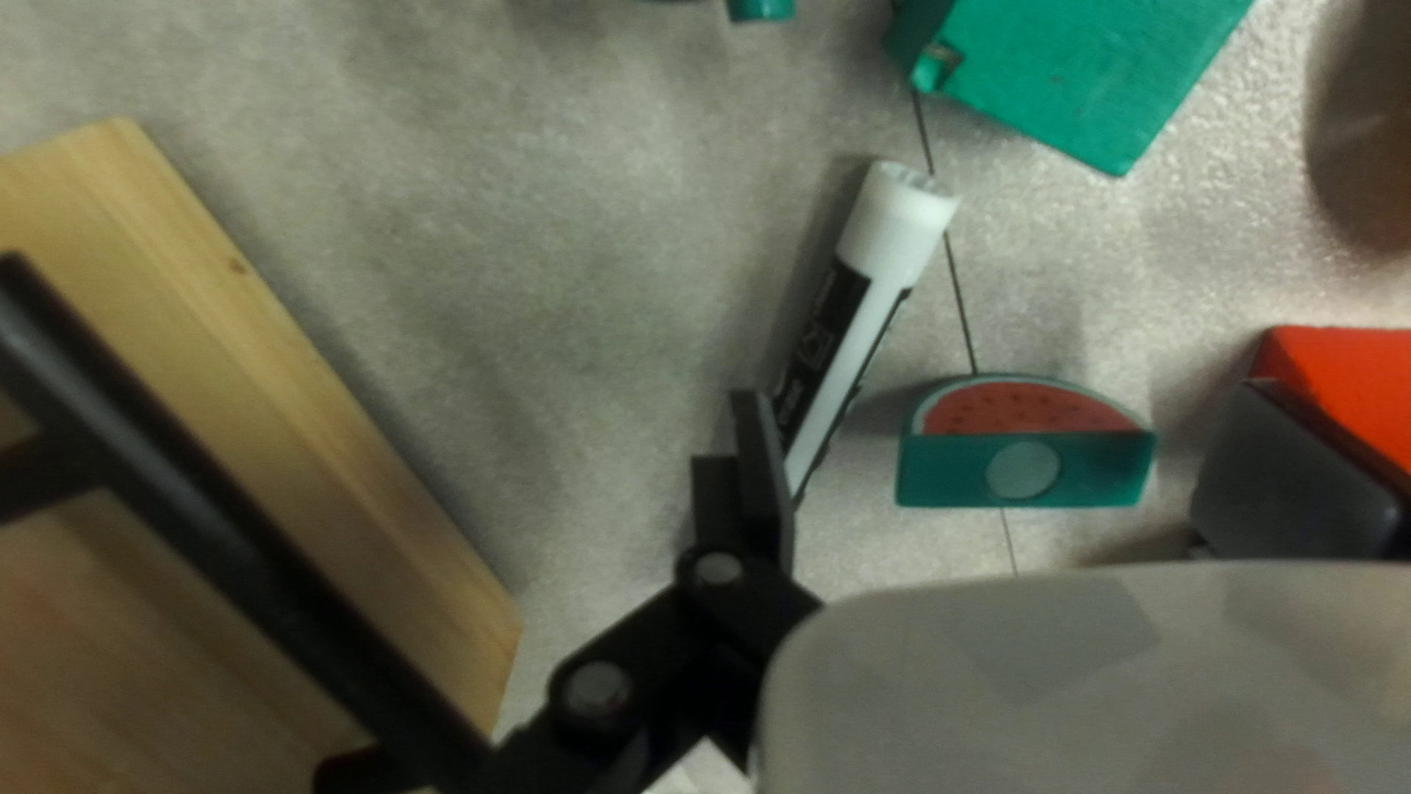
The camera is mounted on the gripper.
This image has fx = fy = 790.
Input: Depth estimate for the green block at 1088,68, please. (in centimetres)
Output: 12.0 cm
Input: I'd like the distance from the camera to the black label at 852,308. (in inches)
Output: 6.3 in
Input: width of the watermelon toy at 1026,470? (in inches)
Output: 1.2 in
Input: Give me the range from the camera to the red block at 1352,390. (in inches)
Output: 6.4 in
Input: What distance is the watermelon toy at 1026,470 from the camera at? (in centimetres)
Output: 16.9 cm
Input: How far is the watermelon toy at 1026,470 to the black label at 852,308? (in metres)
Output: 0.052 m
